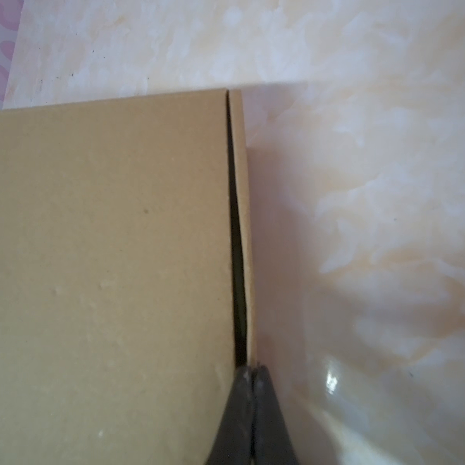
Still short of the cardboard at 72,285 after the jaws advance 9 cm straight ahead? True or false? False
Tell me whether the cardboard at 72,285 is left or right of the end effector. Left
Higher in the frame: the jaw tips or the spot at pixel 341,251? The spot at pixel 341,251
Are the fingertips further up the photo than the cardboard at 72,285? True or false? False
